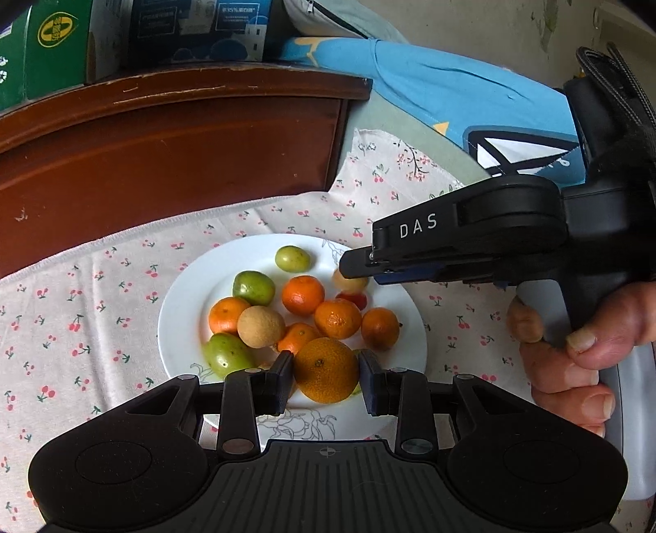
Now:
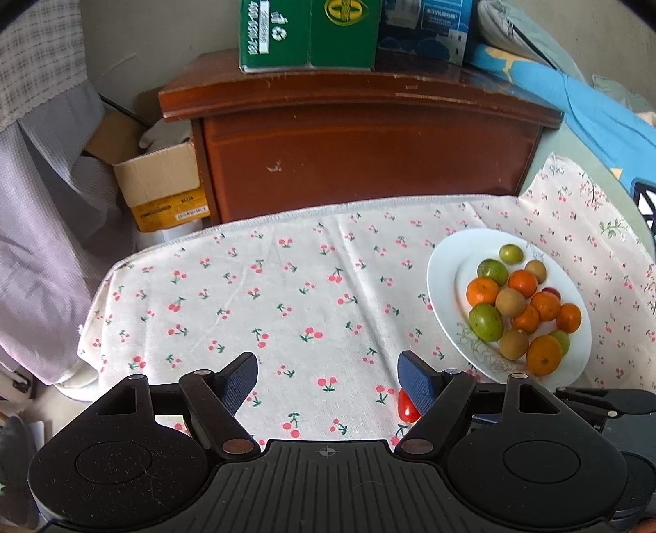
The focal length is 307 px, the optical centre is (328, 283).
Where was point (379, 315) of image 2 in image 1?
[108, 366]
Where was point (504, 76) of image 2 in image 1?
[308, 62]
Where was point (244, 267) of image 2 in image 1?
[7, 326]
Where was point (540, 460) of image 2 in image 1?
on the gripper
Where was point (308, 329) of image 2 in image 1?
[44, 387]
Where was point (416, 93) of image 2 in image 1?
[138, 94]
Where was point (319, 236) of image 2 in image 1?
[71, 280]
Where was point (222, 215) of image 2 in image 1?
out of view
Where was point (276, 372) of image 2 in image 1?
[19, 435]
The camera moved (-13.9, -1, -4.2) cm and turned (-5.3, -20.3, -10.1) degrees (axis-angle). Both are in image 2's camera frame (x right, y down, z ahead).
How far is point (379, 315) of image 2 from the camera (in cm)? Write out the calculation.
In image 1: (108, 366)
Lens distortion: too large to triangulate
Depth ≈ 26.3 cm
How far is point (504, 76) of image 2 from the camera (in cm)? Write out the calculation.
In image 1: (308, 62)
Lens distortion: too large to triangulate
Depth ≈ 36.7 cm
